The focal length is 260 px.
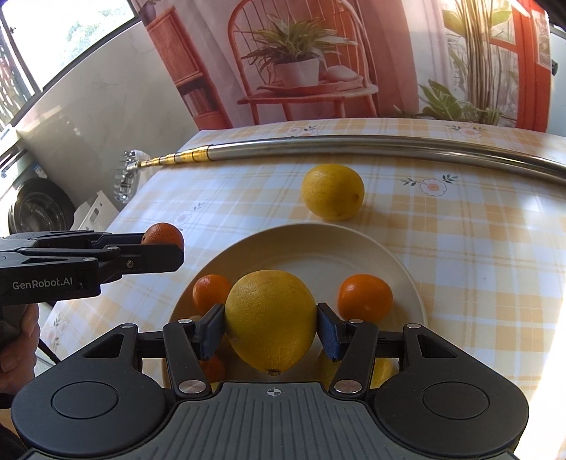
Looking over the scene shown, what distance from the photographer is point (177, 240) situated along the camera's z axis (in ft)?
0.584

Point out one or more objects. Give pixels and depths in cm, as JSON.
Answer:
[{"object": "plate", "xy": [311, 254], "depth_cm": 23.1}, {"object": "big yellow lemon", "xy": [270, 318], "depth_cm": 11.7}]

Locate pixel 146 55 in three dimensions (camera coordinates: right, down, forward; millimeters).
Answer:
(-575, -888, 875)

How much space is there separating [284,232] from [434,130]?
296mm

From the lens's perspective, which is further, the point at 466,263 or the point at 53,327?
the point at 53,327

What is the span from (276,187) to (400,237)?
6.67 inches

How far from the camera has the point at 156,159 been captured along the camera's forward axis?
1.737 feet

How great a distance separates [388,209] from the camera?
0.249m

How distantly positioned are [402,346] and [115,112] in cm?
142.7

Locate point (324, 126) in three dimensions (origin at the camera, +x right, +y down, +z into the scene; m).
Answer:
(0.089, -0.205, 0.409)

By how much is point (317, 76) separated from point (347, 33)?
168 millimetres

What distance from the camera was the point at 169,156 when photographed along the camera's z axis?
495mm

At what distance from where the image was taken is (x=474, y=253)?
182 millimetres

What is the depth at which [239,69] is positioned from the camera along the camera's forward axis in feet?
2.295

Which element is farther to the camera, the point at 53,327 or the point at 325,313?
the point at 53,327

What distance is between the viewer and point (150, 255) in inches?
6.01

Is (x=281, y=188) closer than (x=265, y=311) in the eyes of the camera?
No

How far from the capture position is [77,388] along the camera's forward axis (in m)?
0.045
